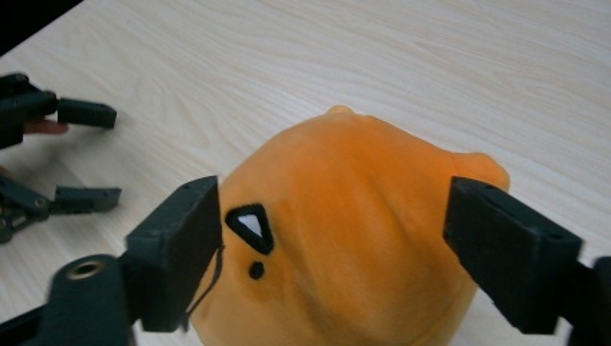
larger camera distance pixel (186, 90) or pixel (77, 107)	pixel (186, 90)
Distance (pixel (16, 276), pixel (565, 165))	40 cm
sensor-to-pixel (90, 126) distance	27 cm
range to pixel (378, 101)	26 cm
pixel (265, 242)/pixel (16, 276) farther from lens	pixel (16, 276)
